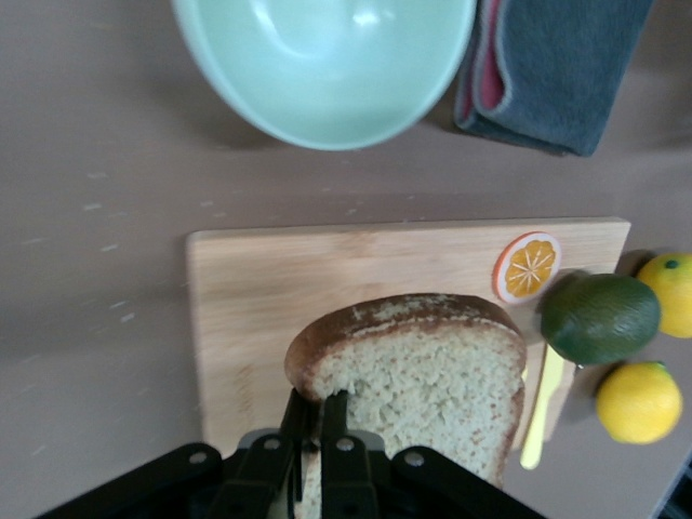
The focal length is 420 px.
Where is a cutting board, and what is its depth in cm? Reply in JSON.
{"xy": [261, 281], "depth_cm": 24.8}
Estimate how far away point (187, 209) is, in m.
0.232
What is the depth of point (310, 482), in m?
0.153
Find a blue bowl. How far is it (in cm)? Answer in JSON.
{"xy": [328, 75], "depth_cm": 20.8}
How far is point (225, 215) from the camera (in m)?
0.240
